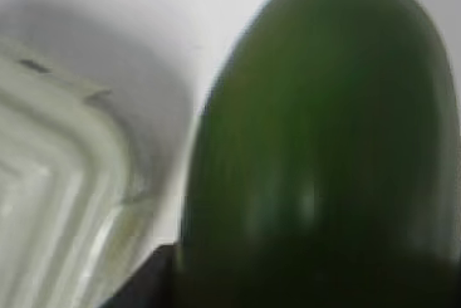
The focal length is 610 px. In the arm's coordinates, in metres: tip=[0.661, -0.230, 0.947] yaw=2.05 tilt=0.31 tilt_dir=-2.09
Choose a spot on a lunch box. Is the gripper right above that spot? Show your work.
Lunch box: pixel (6, 215)
Spot straight below the gripper: (310, 282)
Offset right in the image ≈ -0.130 m
Offset up in the image ≈ -0.018 m (measured parallel to the ground, though from here the point appears above the landing spot)
Image right, in the arm's axes = (cos(yaw), sin(yaw)) = (cos(2.05), sin(2.05)) = (-0.461, 0.887)
Image up, in the arm's axes = (-sin(yaw), cos(yaw)) = (-0.887, -0.461)
Move = offset right × image right + offset up × image up = -0.130 × (-0.461, 0.887) + (-0.018) × (-0.887, -0.461) = (0.076, -0.107) m
Goal = tip + move = (0.661, -0.230) + (0.076, -0.107) = (0.737, -0.337) m
Distance to move = √(0.076² + (-0.107)²) = 0.131 m
Lined up (within 0.02 m)? 0.131 ≥ 0.02, so no
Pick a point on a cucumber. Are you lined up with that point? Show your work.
Cucumber: pixel (319, 215)
Spot straight below the gripper: (310, 282)
Offset right in the image ≈ 0.007 m
Offset up in the image ≈ 0.021 m
Image right, in the arm's axes = (cos(yaw), sin(yaw)) = (cos(2.05), sin(2.05)) = (-0.461, 0.887)
Image up, in the arm's axes = (-sin(yaw), cos(yaw)) = (-0.887, -0.461)
Move = offset right × image right + offset up × image up = 0.007 × (-0.461, 0.887) + 0.021 × (-0.887, -0.461) = (-0.022, -0.003) m
Goal = tip + move = (0.661, -0.230) + (-0.022, -0.003) = (0.639, -0.233) m
Distance to move = √((-0.022)² + (-0.003)²) = 0.022 m
Lined up (within 0.02 m)? 0.022 ≥ 0.02, so no
